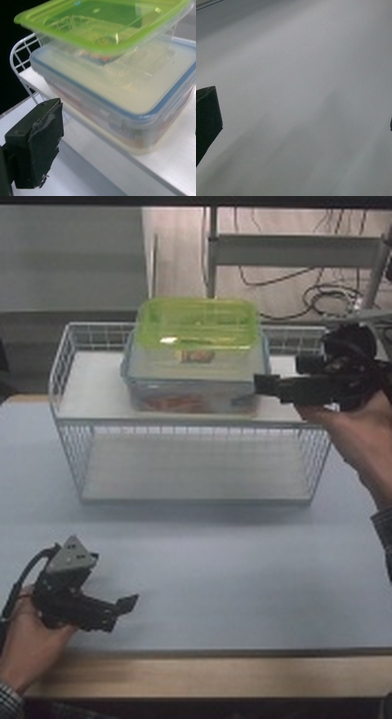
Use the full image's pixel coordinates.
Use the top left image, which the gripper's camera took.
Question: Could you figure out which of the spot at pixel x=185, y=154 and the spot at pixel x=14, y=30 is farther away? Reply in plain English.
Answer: Of the spot at pixel x=185, y=154 and the spot at pixel x=14, y=30, the more remote from the camera is the spot at pixel x=14, y=30.

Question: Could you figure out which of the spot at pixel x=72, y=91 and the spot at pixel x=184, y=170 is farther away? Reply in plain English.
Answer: Of the spot at pixel x=72, y=91 and the spot at pixel x=184, y=170, the more remote from the camera is the spot at pixel x=72, y=91.

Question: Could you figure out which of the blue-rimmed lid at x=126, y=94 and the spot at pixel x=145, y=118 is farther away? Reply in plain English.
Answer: Of the blue-rimmed lid at x=126, y=94 and the spot at pixel x=145, y=118, the more remote from the camera is the blue-rimmed lid at x=126, y=94.

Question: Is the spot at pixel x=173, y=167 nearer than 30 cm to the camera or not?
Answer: Yes

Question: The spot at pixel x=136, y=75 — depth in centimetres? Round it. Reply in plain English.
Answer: The estimated depth of the spot at pixel x=136, y=75 from the camera is 17 cm.

